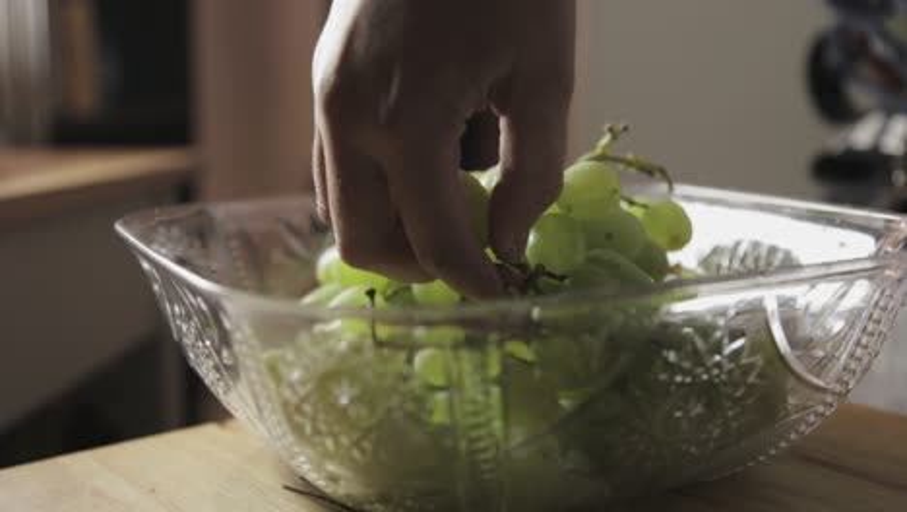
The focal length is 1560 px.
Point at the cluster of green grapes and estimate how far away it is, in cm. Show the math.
Position in the image: (555, 241)
Opposite edges: (303, 299), (683, 210)
Span in pixels = √((683 − 303)² + (299 − 210)²) = 390 px
Real span ≈ 12.2 cm
Distance = focal length × real span ÷ span in pixels = 1560 × 12.2 ÷ 390 = 48.8 cm
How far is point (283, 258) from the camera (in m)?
0.598
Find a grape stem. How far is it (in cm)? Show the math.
Position in the image: (626, 158)
Opposite edges: (599, 142), (673, 183)
Span in pixels = √((673 − 599)² + (183 − 142)²) = 85 px
Real span ≈ 2.8 cm
Distance = focal length × real span ÷ span in pixels = 1560 × 2.8 ÷ 85 = 51.4 cm
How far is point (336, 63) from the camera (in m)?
0.392
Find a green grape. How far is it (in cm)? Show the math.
Position in the image: (605, 272)
Opposite edges: (568, 276), (644, 272)
Span in pixels = √((644 − 568)² + (276 − 272)²) = 76 px
Real span ≈ 2.3 cm
Distance = focal length × real span ÷ span in pixels = 1560 × 2.3 ÷ 76 = 47.2 cm
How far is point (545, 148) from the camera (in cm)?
40.8
